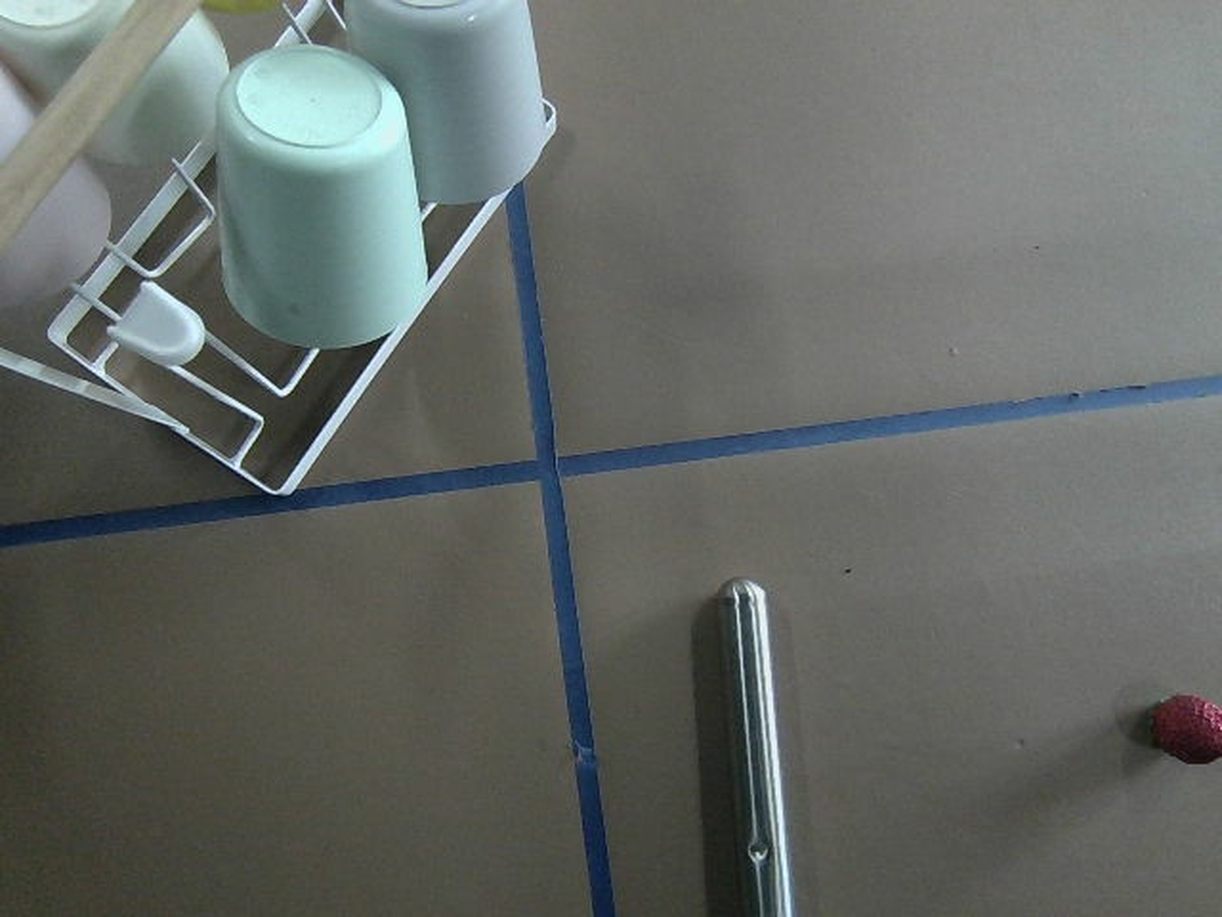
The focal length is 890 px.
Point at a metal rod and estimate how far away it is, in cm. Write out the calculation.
Pixel: (760, 845)
Opposite edges: (732, 750), (778, 746)
Span in pixels = √((778 − 732)² + (750 − 746)²) = 46 px
Physical span ≈ 2.0 cm
Depth = focal length × physical span / span in pixels = 890 × 2.0 / 46 = 38.7 cm
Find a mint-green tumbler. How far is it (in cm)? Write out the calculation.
Pixel: (325, 268)
Opposite edges: (312, 47), (328, 347)
Span in pixels = √((328 − 312)² + (347 − 47)²) = 300 px
Physical span ≈ 10.0 cm
Depth = focal length × physical span / span in pixels = 890 × 10.0 / 300 = 29.7 cm
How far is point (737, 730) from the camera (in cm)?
40.0
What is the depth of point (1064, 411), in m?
0.44
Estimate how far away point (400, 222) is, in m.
0.31
